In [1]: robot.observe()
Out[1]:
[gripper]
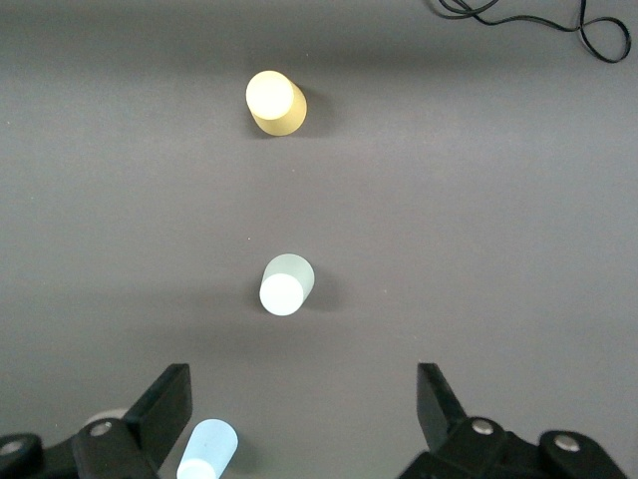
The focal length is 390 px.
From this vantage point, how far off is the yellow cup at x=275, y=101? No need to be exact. Roughly 18 in from the viewpoint.
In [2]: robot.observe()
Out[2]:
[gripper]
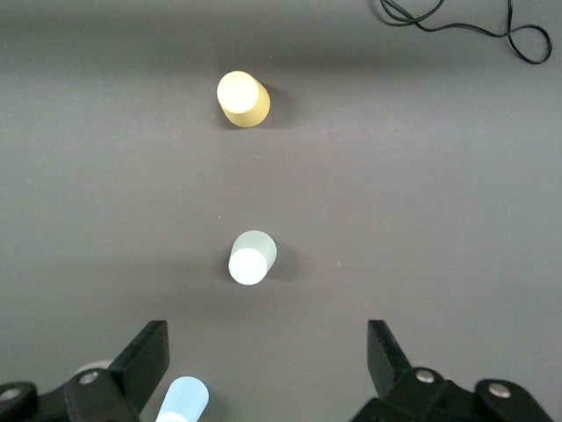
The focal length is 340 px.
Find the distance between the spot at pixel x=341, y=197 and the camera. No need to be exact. Approximately 22 in.
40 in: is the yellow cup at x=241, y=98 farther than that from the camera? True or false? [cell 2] False.
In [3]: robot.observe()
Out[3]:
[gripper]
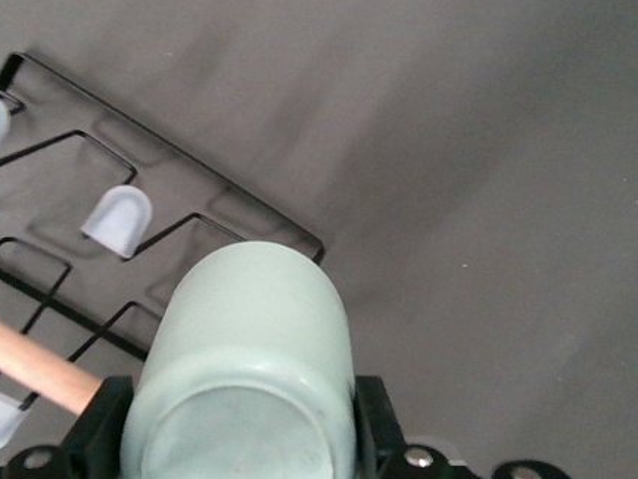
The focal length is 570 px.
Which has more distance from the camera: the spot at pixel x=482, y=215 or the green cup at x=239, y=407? Probably the spot at pixel x=482, y=215.
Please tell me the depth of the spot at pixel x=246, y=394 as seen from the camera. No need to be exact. It's 5 in away.
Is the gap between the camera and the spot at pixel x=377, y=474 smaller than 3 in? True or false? False.
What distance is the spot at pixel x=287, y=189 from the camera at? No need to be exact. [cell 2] Looks like 22 in.
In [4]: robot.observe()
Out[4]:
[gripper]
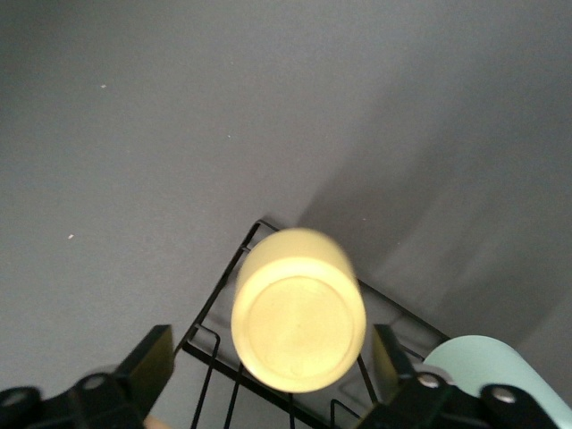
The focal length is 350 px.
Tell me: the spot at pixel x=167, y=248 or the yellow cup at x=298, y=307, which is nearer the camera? It looks like the yellow cup at x=298, y=307 is nearer.
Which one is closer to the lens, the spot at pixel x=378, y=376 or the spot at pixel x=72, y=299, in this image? The spot at pixel x=378, y=376 is nearer.
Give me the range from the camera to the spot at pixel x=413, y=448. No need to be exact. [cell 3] It's roughly 5 in from the lens.
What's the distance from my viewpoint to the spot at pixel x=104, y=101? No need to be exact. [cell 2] That's 22 in.
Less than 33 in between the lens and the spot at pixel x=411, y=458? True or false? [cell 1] True.
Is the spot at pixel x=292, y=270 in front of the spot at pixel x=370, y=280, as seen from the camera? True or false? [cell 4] True.
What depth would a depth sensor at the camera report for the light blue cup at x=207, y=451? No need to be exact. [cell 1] Estimated at 22 in.
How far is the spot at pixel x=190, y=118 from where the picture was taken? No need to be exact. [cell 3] It's 14 in away.
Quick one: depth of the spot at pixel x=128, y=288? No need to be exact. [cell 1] The depth is 23 in.
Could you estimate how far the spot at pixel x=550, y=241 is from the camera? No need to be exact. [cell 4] About 11 in from the camera.
